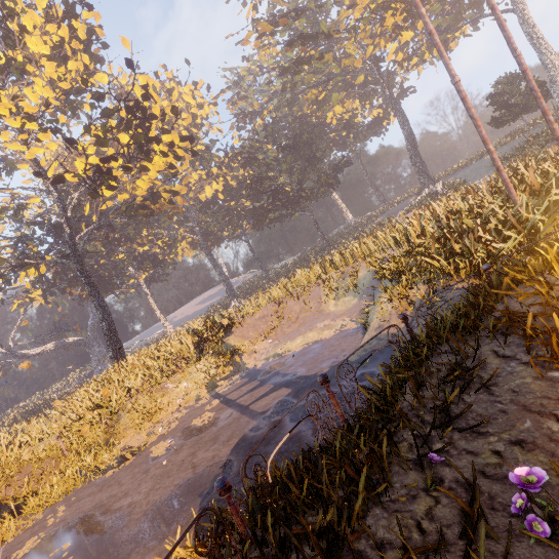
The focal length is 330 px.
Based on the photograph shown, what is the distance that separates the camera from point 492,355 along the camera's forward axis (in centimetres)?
405

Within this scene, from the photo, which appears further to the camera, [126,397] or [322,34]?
[322,34]

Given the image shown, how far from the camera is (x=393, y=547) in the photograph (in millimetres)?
2302

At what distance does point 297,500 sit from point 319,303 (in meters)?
14.7

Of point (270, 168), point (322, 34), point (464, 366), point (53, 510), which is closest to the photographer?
point (464, 366)

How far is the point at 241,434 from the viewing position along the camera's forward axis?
7.69m

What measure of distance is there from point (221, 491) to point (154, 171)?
26675 mm

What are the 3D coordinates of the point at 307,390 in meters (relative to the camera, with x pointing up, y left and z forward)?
(-2.87, -0.70, 8.47)

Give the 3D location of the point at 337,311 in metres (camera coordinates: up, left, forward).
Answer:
(-1.49, -2.68, 15.40)

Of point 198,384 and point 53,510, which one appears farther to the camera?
point 198,384

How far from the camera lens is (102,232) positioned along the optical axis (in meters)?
47.8

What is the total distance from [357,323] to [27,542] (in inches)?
446

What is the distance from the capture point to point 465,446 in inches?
119

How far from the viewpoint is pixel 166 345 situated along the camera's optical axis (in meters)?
18.7

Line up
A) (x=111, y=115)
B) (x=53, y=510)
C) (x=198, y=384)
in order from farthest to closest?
(x=111, y=115) > (x=198, y=384) > (x=53, y=510)

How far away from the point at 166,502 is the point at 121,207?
2542 centimetres

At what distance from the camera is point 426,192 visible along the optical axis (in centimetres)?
4003

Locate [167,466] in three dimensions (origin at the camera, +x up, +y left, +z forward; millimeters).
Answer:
(-4611, 2775, 7883)

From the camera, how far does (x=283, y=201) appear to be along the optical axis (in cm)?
3949

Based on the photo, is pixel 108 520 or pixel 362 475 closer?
pixel 362 475

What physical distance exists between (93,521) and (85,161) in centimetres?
2272

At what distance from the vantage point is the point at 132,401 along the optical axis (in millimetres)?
13693

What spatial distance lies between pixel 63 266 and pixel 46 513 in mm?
44422
